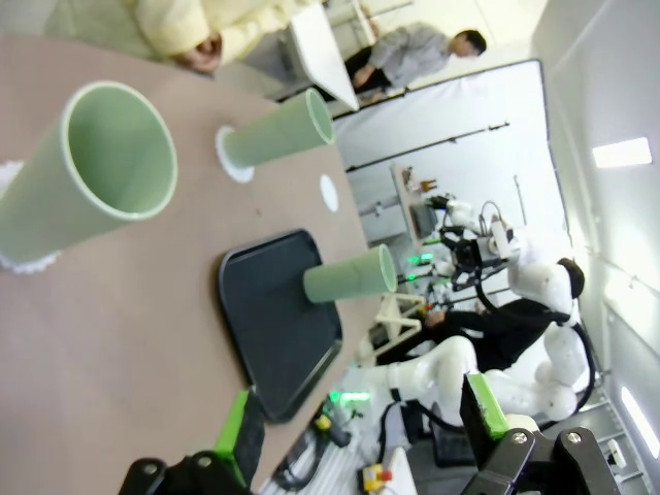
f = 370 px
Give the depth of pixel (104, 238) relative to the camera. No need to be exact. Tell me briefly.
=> It's 0.3 m away.
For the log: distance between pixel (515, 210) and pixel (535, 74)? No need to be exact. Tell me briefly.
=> 1.1 m or so.
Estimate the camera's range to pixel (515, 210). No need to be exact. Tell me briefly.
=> 2.7 m or so.
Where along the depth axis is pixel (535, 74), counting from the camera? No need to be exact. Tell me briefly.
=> Close to 2.3 m.
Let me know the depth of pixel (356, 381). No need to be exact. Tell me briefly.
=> It's 1.0 m away.
